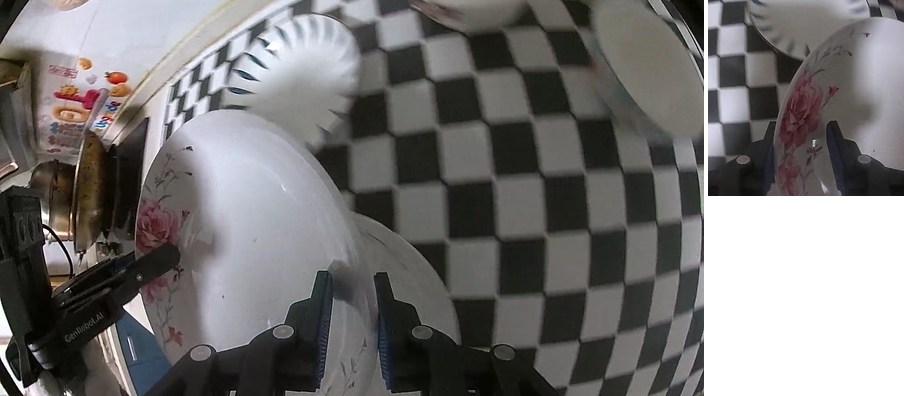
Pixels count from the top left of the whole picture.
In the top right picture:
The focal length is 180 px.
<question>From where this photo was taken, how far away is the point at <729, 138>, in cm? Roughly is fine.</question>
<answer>Around 24 centimetres</answer>
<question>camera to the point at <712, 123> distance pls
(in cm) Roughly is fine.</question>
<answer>Around 23 centimetres</answer>
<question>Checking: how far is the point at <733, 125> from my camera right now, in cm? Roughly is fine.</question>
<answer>Around 24 centimetres</answer>
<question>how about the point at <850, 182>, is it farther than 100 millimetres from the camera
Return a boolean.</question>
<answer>False</answer>
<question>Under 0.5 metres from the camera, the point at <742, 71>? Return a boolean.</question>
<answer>True</answer>
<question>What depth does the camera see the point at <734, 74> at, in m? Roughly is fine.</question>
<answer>Around 0.25 metres</answer>
